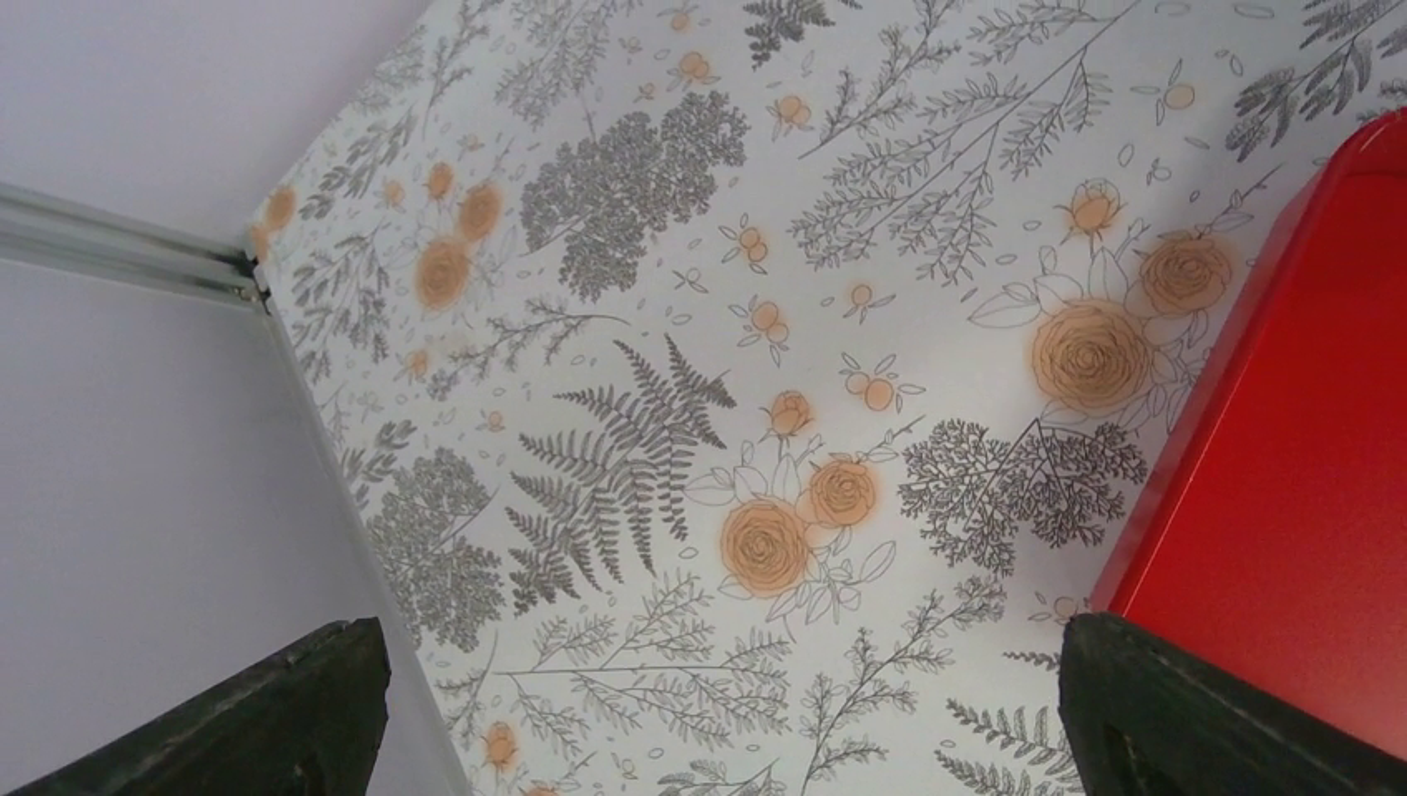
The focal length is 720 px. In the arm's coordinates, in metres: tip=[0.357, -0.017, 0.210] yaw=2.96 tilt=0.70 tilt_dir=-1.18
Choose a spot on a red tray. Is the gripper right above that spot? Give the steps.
Red tray: at (1258, 563)
Going straight down, the gripper lands at: (940, 549)
Gap right in the image ≈ 0.099 m
Gap up in the image ≈ -0.002 m
Image right, in the arm's axes = (cos(yaw), sin(yaw)) = (cos(2.96), sin(2.96)) = (-0.984, 0.181)
Image up, in the arm's axes = (-sin(yaw), cos(yaw)) = (-0.181, -0.984)
Move = gap right × image right + gap up × image up = 0.099 × (-0.984, 0.181) + (-0.002) × (-0.181, -0.984) = (-0.097, 0.020) m
New position = tip + move = (0.357, -0.017) + (-0.097, 0.020) = (0.260, 0.003) m
Distance to move = √((-0.097)² + 0.020²) = 0.099 m
Lined up (within 0.02 m)? 0.099 ≥ 0.02, so no
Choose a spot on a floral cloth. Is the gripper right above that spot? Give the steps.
Floral cloth: at (759, 274)
Going straight down, the gripper lands at: (940, 549)
Gap right in the image ≈ -0.071 m
Gap up in the image ≈ 0.119 m
Image right, in the arm's axes = (cos(yaw), sin(yaw)) = (cos(2.96), sin(2.96)) = (-0.984, 0.181)
Image up, in the arm's axes = (-sin(yaw), cos(yaw)) = (-0.181, -0.984)
Move = gap right × image right + gap up × image up = -0.071 × (-0.984, 0.181) + 0.119 × (-0.181, -0.984) = (0.048, -0.130) m
New position = tip + move = (0.357, -0.017) + (0.048, -0.130) = (0.405, -0.147) m
Distance to move = √(0.048² + (-0.130)²) = 0.139 m
Lined up (within 0.02 m)? 0.139 ≥ 0.02, so no
